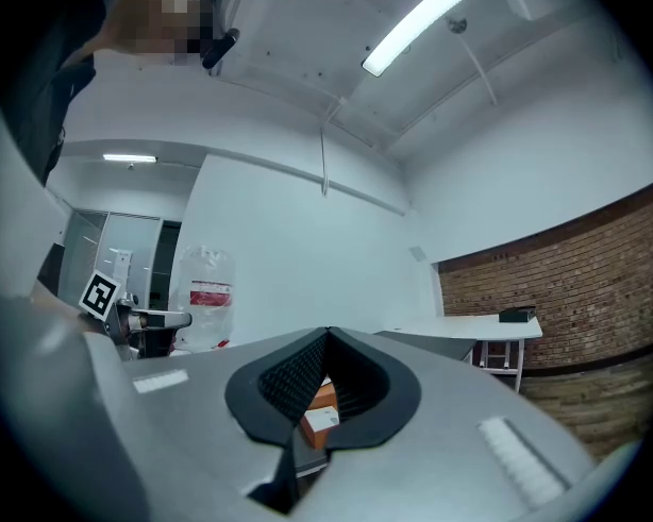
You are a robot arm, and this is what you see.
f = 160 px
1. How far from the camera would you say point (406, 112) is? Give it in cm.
137
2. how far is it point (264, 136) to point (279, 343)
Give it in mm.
1578
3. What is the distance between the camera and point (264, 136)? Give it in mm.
1099
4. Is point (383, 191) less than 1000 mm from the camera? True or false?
False
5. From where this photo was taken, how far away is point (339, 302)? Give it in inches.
47
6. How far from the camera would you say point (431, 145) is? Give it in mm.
1625
